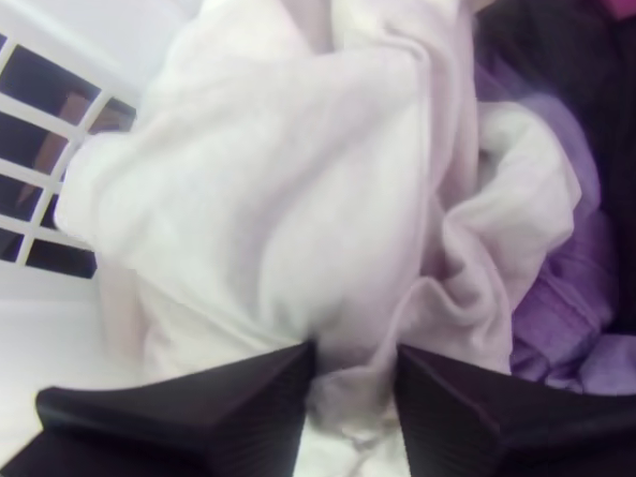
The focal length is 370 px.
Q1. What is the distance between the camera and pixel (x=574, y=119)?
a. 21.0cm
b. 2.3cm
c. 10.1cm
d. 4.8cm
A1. c

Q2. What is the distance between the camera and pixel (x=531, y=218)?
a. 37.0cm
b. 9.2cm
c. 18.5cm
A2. b

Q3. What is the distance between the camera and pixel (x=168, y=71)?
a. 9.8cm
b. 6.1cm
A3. a

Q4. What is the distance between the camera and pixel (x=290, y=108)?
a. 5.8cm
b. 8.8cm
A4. b

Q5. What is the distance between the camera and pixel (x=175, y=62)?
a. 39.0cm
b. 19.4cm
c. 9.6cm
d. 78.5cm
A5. c

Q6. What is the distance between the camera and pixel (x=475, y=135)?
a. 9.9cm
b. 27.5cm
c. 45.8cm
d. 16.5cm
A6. a

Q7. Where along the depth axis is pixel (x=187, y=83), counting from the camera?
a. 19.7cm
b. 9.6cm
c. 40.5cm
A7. b

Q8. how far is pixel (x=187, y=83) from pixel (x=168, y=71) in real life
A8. 1.0cm

